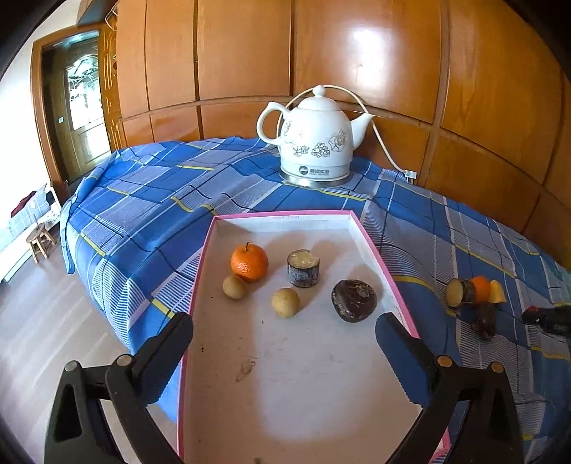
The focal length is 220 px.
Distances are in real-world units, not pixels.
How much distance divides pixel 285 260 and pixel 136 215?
0.306 m

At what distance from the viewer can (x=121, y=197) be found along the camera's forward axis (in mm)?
410

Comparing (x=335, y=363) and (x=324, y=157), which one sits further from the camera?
(x=324, y=157)

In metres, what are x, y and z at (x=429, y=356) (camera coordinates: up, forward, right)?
(-0.042, 0.064, 0.057)

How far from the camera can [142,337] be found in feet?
0.599

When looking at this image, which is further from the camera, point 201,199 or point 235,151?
point 235,151

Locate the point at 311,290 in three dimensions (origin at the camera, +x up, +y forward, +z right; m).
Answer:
(-0.044, 0.224, 0.029)

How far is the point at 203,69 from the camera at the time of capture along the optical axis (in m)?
0.533

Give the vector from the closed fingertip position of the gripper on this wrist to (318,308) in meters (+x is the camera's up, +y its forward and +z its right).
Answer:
(-0.024, 0.077, 0.035)

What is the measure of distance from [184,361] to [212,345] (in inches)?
1.56

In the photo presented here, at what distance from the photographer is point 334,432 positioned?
119 millimetres

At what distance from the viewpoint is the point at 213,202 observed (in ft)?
1.098

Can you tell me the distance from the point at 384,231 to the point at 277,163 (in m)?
0.315

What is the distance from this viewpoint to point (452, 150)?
1.248ft

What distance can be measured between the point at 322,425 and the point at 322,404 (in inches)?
0.73

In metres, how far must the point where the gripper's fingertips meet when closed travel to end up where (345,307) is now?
0.079

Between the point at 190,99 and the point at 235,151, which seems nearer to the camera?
the point at 235,151

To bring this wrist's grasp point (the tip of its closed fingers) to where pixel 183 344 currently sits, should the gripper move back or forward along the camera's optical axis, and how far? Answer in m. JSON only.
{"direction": "back", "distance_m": 0.043}

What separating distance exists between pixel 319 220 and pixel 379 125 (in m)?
0.364

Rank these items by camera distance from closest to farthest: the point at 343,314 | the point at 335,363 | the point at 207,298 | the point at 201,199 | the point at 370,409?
the point at 370,409 < the point at 335,363 < the point at 343,314 < the point at 207,298 < the point at 201,199

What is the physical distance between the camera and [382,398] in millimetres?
137

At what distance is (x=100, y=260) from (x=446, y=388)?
1.297 ft

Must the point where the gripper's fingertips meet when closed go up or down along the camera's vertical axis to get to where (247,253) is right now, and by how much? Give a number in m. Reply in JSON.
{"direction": "up", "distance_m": 0.030}

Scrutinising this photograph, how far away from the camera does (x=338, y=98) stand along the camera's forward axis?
17.72 inches

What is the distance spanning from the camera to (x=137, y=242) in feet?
0.897

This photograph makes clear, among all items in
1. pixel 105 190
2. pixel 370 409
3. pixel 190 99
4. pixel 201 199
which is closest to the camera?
pixel 370 409

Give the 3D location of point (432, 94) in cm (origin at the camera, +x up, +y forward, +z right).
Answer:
(35.9, 32.5, 34.6)
